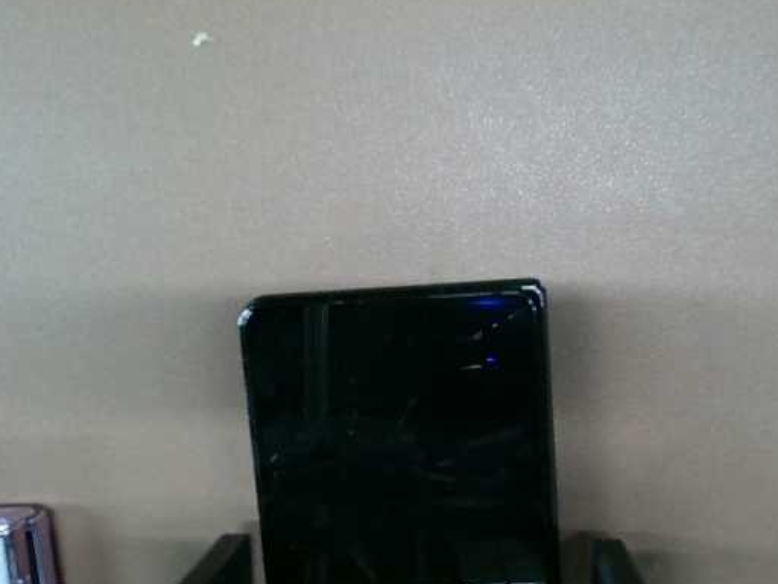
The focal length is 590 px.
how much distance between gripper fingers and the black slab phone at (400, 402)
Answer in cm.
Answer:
Around 5.6 centimeters, I'd say.
